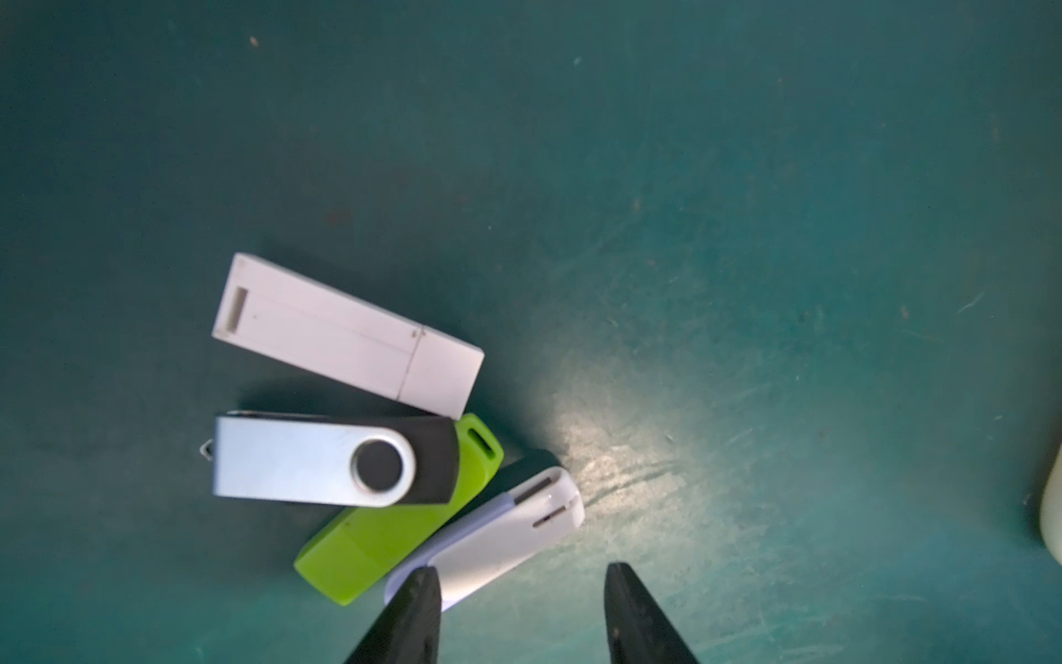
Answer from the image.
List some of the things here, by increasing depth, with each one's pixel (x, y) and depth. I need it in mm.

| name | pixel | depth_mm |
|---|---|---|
| white plastic object | [268, 309] | 80 |
| white plastic object | [269, 456] | 80 |
| green usb drive | [359, 546] | 94 |
| white plastic object | [520, 523] | 102 |

